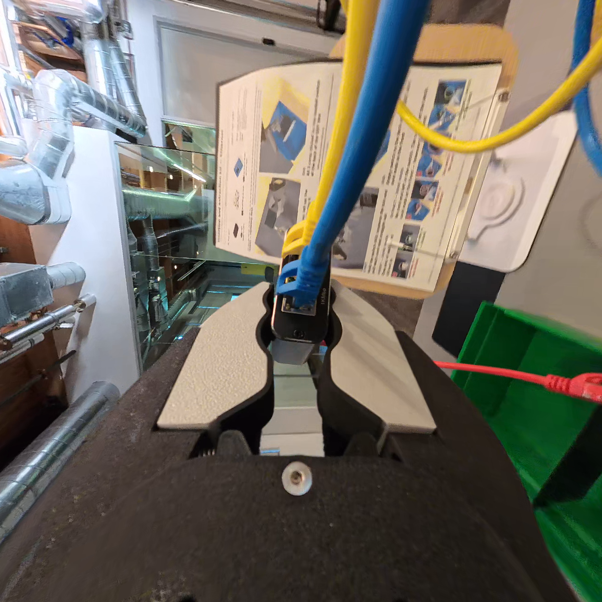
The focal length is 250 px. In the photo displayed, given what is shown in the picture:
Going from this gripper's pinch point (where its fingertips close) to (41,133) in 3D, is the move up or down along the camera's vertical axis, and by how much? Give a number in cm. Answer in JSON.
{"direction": "up", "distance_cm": 124.5}

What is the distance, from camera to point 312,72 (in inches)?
13.73

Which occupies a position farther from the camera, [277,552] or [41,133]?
[41,133]

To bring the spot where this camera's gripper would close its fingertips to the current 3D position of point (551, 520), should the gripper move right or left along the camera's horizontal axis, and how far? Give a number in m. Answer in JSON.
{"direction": "right", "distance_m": 0.286}

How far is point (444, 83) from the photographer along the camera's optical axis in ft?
1.058

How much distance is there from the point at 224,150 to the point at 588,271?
1.908 ft

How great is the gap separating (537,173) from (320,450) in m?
3.432

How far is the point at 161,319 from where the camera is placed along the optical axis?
4.287 m

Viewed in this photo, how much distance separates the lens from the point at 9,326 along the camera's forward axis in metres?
1.944

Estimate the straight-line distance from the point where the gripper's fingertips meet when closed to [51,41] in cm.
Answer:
406.2

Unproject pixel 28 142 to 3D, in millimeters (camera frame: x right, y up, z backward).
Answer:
(-2149, 1250, -1991)

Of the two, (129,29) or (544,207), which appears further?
(129,29)

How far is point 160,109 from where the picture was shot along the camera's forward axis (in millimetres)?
3154

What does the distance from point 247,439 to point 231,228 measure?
469 mm

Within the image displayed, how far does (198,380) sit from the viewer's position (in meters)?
0.073

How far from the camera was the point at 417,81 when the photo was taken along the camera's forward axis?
32.8 cm

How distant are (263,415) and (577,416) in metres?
0.461

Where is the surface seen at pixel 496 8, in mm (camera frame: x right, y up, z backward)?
(989, 1479, -1278)

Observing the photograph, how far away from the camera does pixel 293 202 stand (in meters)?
0.409

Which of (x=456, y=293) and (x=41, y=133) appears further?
(x=41, y=133)

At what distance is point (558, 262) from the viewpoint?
0.358 metres

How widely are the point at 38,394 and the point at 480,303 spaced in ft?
13.421

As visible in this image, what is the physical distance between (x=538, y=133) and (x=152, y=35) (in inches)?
170.22

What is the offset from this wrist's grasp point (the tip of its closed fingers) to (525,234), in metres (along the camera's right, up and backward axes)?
(0.356, 0.097, -0.255)

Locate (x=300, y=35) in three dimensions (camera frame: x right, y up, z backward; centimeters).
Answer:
(-0.2, 332.8, -316.7)

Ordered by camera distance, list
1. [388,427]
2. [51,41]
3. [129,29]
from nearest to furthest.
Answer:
[388,427], [51,41], [129,29]

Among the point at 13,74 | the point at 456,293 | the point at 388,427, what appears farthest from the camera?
the point at 13,74
